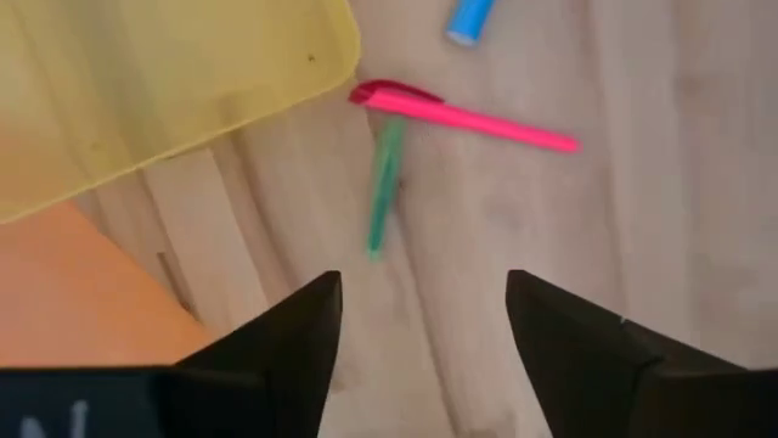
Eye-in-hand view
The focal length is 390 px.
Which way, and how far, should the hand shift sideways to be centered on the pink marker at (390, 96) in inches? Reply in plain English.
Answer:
For the fingers to line up with the pink marker at (390, 96), the hand should shift 0.4 inches to the left.
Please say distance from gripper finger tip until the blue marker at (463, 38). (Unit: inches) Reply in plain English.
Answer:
The gap from the gripper tips to the blue marker at (463, 38) is around 6.2 inches.
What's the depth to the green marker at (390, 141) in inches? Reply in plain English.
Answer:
Measured from the camera, the green marker at (390, 141) is 9.1 inches away.
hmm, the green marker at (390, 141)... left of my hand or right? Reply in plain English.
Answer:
Relative to my fingers, the green marker at (390, 141) is on my left.
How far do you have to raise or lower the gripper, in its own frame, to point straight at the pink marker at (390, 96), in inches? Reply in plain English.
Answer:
For the arm to point straight at the pink marker at (390, 96), its up/down shift in the gripper's own frame is 1.8 inches up.
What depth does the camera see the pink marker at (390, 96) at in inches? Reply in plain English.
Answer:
By my estimate, the pink marker at (390, 96) is 8.6 inches from the camera.
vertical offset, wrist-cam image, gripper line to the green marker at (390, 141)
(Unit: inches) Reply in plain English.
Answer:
Viewed through the wrist-mounted camera, the green marker at (390, 141) is displaced vertically from the gripper's boresight by 0.8 inches up.
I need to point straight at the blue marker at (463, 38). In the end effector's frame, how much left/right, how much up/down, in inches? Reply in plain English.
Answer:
The in-plane displacement from the gripper axis to the blue marker at (463, 38) amounts to 1.1 inches to the right and 3.0 inches up.
